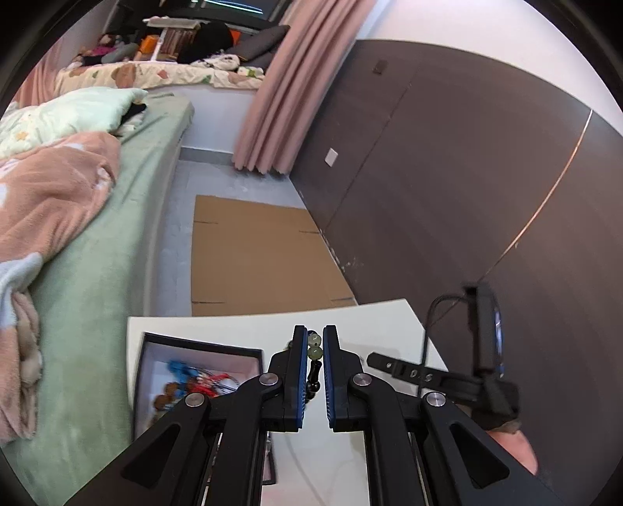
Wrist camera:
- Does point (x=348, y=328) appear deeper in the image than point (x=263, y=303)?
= No
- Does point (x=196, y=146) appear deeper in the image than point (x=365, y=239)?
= Yes
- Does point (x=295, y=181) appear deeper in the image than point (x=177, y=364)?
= Yes
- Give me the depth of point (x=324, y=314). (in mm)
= 334
